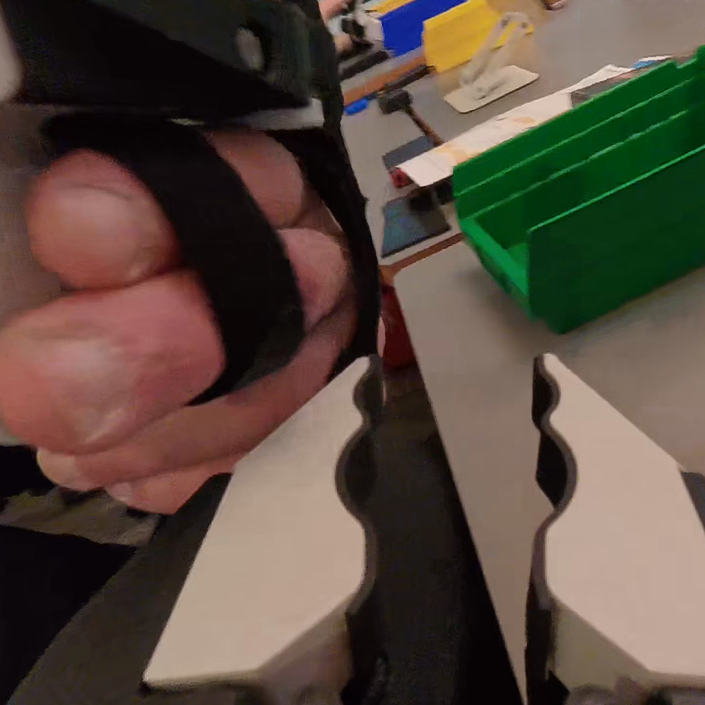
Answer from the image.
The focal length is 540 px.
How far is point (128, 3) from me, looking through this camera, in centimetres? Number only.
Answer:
8.1
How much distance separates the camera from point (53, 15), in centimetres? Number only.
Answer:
7.6
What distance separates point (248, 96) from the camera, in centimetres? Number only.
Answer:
10.3
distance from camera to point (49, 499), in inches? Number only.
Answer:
85.2
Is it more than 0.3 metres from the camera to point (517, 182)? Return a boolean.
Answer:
True
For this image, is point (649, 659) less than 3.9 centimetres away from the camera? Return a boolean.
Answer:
False
